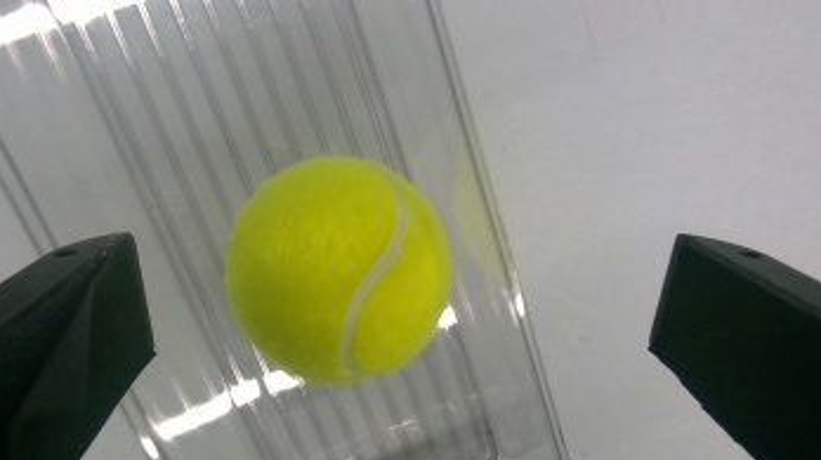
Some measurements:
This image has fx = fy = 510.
1. Let's figure out how wide the tennis ball @ x=340, y=265 is. (in m)
around 0.061m
